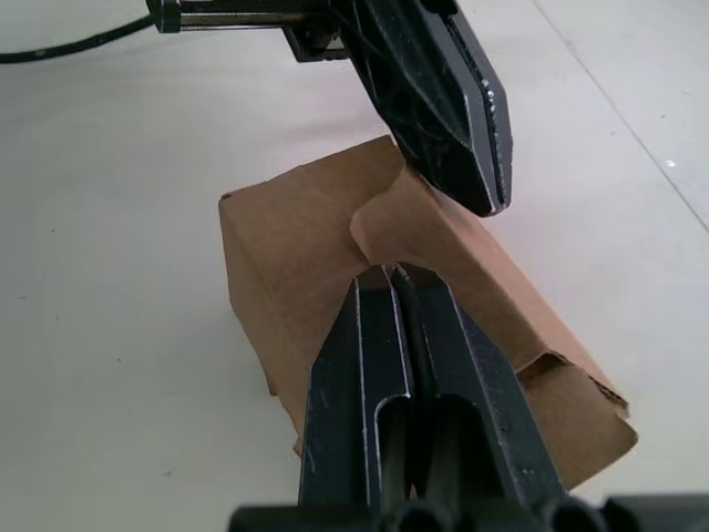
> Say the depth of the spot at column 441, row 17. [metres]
approx. 0.11 metres
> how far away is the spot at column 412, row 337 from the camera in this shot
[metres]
approx. 0.07 metres
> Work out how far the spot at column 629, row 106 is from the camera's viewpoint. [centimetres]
approx. 29 centimetres
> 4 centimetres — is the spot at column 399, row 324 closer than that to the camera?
no
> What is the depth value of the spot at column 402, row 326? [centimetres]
approx. 7 centimetres
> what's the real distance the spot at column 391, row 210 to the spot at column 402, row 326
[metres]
approx. 0.05 metres
